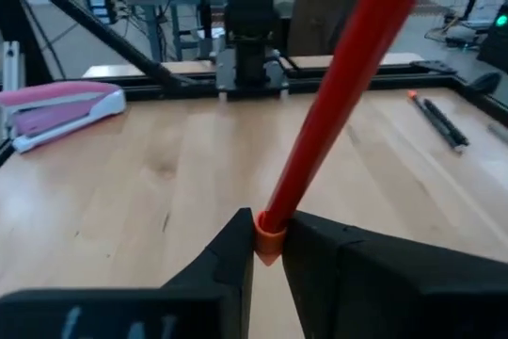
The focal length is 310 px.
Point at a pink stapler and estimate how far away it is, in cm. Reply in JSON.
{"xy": [50, 109], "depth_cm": 42.6}
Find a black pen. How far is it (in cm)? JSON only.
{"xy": [455, 146], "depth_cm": 40.8}
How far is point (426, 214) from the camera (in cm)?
32.2
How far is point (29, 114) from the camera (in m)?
0.41
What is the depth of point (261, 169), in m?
0.38
